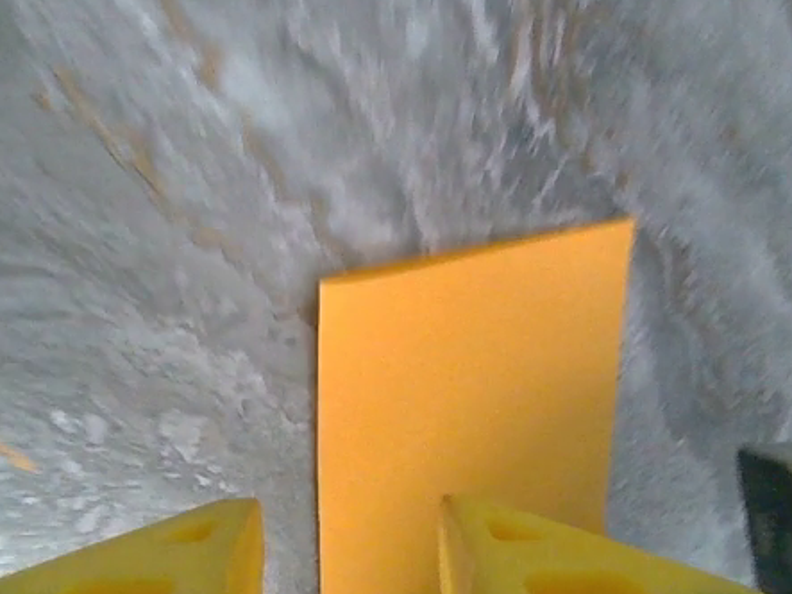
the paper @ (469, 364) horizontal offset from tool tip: Right by 0.028m.
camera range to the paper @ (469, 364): 0.161m.
